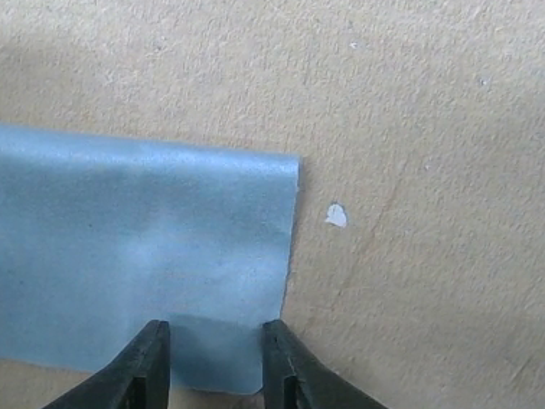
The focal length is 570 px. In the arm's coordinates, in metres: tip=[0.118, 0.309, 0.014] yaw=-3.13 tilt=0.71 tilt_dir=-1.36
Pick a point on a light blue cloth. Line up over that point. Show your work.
Light blue cloth: at (32, 245)
Going straight down, the gripper lands at: (218, 329)
Error right in the picture ≈ -0.051 m
Error up in the picture ≈ 0.023 m
Picture right, in the arm's axes = (cos(yaw), sin(yaw)) = (cos(-3.13), sin(-3.13)) = (-1.000, -0.012)
Picture up, in the arm's axes = (-sin(yaw), cos(yaw)) = (0.012, -1.000)
Move = error right × picture right + error up × picture up = -0.051 × (-1.000, -0.012) + 0.023 × (0.012, -1.000) = (0.051, -0.022) m
Goal = tip + move = (0.118, 0.309) + (0.051, -0.022) = (0.169, 0.287) m
Length of the move = √(0.051² + (-0.022)²) = 0.056 m
Already lined up (within 0.02 m)? 0.056 ≥ 0.02, so no
